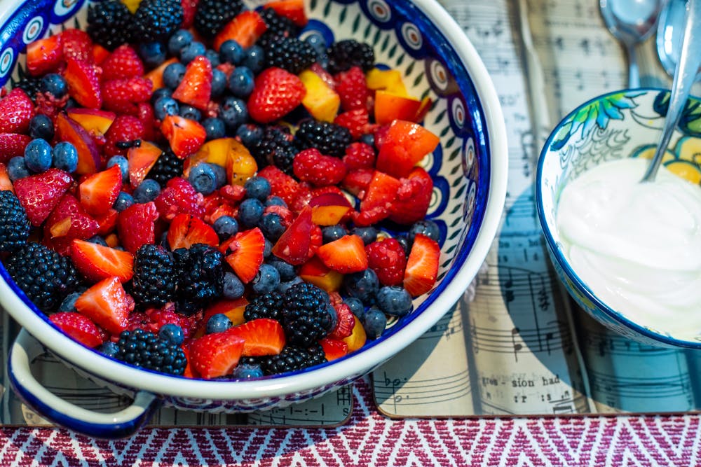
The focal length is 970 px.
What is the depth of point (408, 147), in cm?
43.0
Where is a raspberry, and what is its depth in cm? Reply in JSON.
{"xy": [318, 168], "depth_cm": 42.3}
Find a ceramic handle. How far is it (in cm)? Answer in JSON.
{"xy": [68, 409], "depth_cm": 34.4}
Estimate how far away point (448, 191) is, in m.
0.434
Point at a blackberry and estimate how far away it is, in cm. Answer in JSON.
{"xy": [42, 274], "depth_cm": 37.3}
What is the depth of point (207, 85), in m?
0.436
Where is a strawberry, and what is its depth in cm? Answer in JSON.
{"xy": [101, 261], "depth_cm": 38.7}
